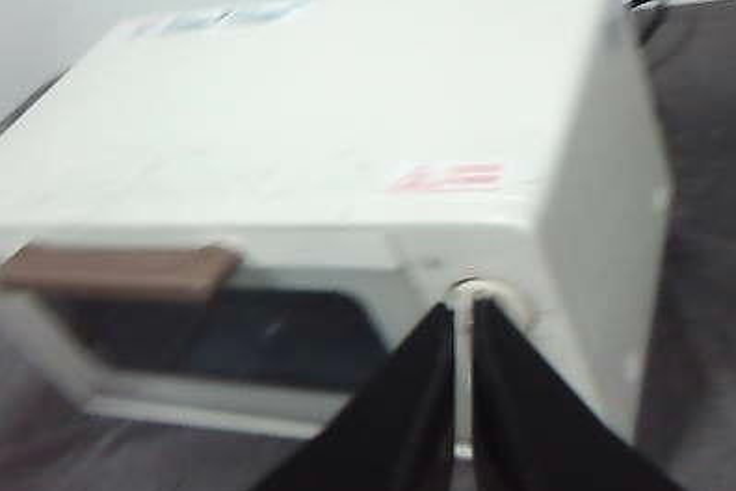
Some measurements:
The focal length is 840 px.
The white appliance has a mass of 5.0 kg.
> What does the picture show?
A blurry close view of a white toaster-oven-like appliance with a brown handle and a dark window, with black gripper fingers in front of it.
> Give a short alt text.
White countertop oven near a robot gripper
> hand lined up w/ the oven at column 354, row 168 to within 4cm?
No
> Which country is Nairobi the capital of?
Kenya
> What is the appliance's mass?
The appliance's mass is 5.0 kg.
